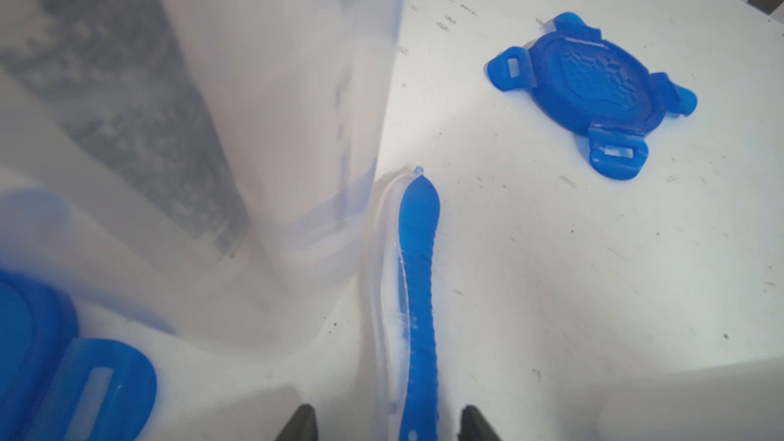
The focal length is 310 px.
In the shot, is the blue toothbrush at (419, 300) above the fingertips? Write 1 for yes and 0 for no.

1

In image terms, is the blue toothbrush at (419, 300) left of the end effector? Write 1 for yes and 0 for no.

0

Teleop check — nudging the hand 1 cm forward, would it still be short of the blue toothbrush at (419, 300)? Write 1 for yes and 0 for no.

1

